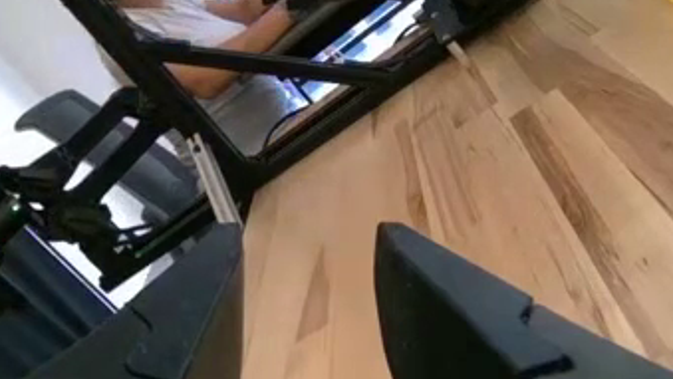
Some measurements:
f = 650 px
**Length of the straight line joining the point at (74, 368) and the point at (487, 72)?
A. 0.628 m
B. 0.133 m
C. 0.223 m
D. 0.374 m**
A

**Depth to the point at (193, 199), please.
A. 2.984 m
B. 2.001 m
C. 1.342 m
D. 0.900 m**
D

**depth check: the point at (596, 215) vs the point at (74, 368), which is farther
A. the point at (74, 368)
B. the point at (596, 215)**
B

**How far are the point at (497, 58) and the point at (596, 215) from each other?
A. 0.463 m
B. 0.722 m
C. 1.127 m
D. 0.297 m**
D

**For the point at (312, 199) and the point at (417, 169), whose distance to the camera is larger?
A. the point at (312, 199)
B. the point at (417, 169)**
A

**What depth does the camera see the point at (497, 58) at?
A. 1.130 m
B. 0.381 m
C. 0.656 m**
C

